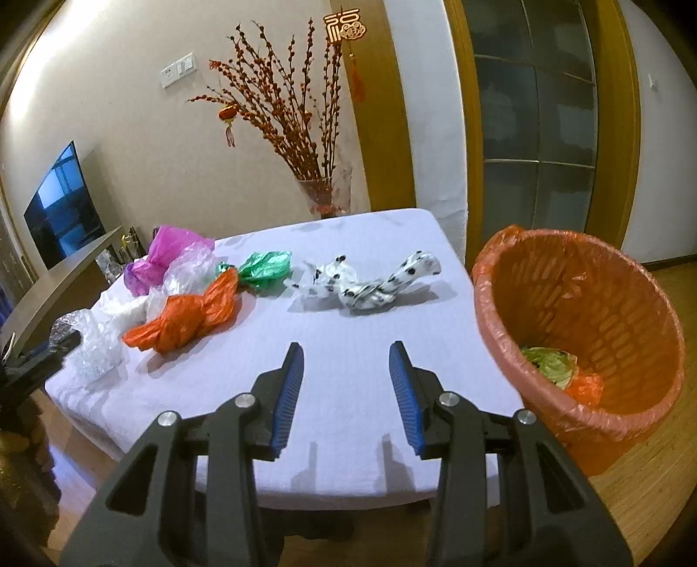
Which of the spot at pixel (x=313, y=388) and the spot at pixel (x=124, y=232) is at the front, depth-wise? The spot at pixel (x=313, y=388)
Along the viewing direction, how far away is the spot at pixel (x=408, y=288) in centimeters? 26.6 cm
What is the distance between the camera and the spot at pixel (x=412, y=288) in centimeters? 26.5 cm
